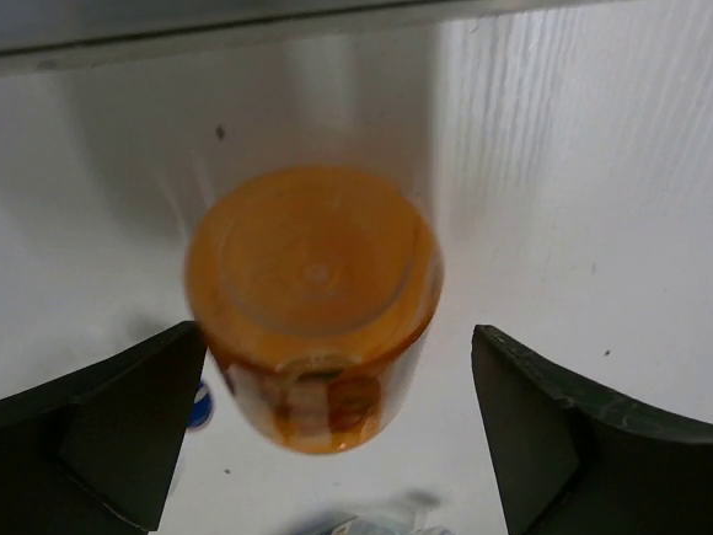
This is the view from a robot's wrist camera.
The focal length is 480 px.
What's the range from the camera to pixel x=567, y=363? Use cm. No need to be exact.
22 centimeters.
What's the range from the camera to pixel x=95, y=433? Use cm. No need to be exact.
9 centimeters.
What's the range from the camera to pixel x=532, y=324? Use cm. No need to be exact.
20 centimeters.
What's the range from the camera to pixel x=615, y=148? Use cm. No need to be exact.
15 centimeters.
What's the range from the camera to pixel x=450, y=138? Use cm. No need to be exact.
15 centimeters.
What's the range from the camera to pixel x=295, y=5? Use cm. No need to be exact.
13 centimeters.
